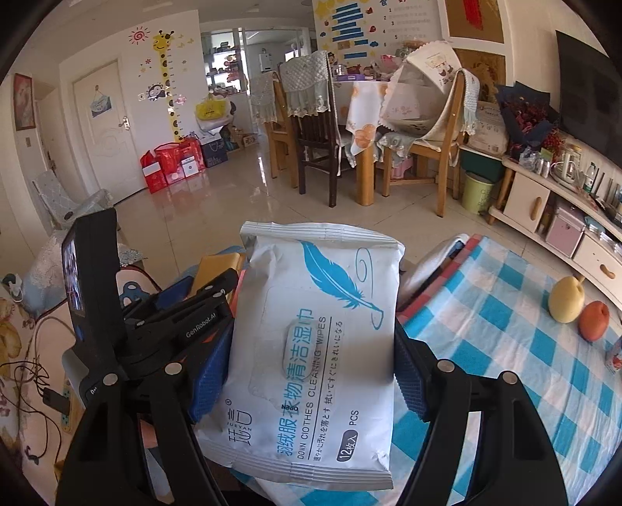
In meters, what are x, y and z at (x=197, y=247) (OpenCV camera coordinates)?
(-0.696, -0.061, 1.331)

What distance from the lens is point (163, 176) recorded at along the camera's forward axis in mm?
2292

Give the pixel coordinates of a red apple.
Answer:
(593,321)

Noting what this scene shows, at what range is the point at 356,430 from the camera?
8.0cm

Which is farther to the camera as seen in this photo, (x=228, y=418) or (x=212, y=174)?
(x=212, y=174)

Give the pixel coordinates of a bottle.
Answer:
(614,356)

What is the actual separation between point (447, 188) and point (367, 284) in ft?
6.208

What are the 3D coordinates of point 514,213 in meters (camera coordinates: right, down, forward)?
(1.198, -0.261, 1.032)

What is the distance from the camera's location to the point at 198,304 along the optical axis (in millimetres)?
150

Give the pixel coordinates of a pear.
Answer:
(566, 298)

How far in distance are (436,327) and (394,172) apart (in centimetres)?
162.4

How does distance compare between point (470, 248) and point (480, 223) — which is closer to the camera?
point (470, 248)

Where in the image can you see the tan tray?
[214,269]

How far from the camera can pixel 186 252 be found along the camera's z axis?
1.313m

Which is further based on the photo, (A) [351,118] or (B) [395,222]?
(B) [395,222]

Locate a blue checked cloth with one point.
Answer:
(486, 311)

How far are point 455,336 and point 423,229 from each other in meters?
1.095

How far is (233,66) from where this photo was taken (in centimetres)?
285.9

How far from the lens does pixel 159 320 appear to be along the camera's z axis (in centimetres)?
13.5

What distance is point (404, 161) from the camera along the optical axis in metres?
1.664

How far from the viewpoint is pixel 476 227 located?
4.011 feet

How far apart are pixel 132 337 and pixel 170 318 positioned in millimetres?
31
